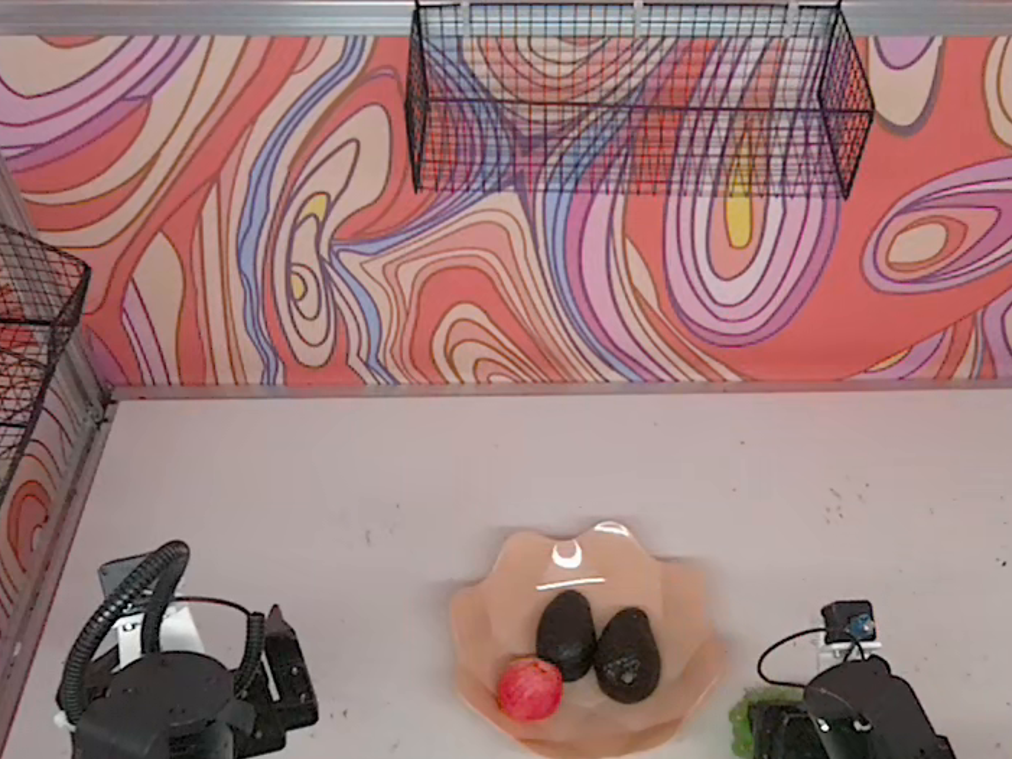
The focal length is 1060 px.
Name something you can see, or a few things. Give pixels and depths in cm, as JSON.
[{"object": "red fake apple", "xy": [529, 689], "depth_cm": 91.7}, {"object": "pink plastic fruit bowl", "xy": [595, 641], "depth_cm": 97.5}]
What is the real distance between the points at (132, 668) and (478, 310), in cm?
75.8
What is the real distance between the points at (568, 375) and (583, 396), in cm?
3.1
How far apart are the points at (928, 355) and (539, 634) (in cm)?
61.7
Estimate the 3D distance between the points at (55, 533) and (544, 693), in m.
0.60
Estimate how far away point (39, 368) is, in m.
0.80
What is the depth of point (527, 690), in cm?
91.6
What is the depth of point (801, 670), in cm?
100.3
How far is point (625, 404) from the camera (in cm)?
127.2
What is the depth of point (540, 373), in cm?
127.4
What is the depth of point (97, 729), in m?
0.48
